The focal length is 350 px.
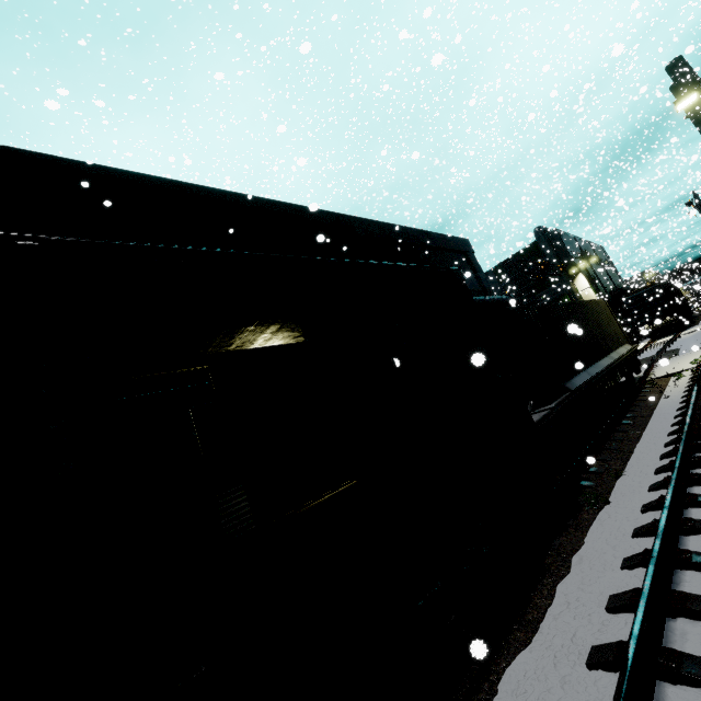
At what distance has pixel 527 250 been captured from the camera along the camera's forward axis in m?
41.2

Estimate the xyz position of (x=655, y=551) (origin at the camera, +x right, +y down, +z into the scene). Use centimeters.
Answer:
(324, 213, 372)

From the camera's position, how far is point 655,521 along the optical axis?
4.50 meters

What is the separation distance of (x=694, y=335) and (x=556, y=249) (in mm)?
16606

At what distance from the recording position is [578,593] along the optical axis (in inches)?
163

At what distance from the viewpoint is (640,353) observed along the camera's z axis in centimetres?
2877

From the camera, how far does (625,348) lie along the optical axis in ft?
50.1

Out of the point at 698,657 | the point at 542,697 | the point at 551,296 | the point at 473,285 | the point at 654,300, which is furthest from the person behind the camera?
the point at 551,296

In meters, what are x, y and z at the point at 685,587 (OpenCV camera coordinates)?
(3.31, 2.34, 3.46)

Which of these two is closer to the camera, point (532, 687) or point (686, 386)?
point (532, 687)

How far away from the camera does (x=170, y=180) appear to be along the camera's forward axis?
9.88m

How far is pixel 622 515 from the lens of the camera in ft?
17.7

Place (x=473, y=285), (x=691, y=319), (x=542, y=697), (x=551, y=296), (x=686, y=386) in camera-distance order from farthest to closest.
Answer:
1. (x=691, y=319)
2. (x=551, y=296)
3. (x=473, y=285)
4. (x=686, y=386)
5. (x=542, y=697)

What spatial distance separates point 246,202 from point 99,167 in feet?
12.9

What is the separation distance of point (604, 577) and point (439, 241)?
17459 mm

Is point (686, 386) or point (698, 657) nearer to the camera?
point (698, 657)

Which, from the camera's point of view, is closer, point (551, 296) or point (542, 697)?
point (542, 697)

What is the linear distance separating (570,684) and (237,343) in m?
6.07

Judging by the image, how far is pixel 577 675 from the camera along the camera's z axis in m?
3.06

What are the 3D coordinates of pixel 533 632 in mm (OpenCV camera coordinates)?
(2015, 3098, 3850)

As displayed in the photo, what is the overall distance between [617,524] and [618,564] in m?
1.25

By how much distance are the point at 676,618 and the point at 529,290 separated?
21120 millimetres

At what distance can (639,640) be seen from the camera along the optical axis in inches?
110
